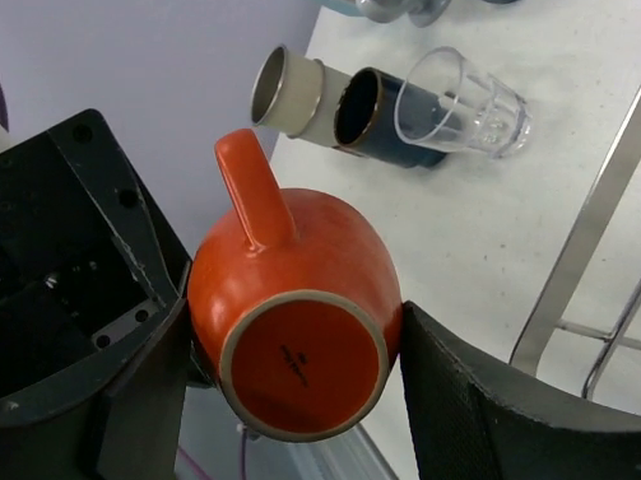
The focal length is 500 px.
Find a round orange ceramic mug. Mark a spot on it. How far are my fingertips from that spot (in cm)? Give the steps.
Where the fingertips would meet: pixel (293, 298), depth ~ 14.9 cm
Round orange ceramic mug: pixel (295, 294), depth ~ 10.3 cm
Forward = object depth - fingertip depth = 10.3 - 14.9 = -4.6 cm
Right of the fingertips ~ 0.1 cm
Down from the fingertips ~ -0.6 cm
Straight-line distance = sqrt(forward**2 + right**2 + down**2) = sqrt((-4.6)**2 + 0.1**2 + (-0.6)**2) = 4.6 cm
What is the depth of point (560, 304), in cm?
16.5
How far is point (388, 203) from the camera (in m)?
0.457
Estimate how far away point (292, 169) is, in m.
0.680
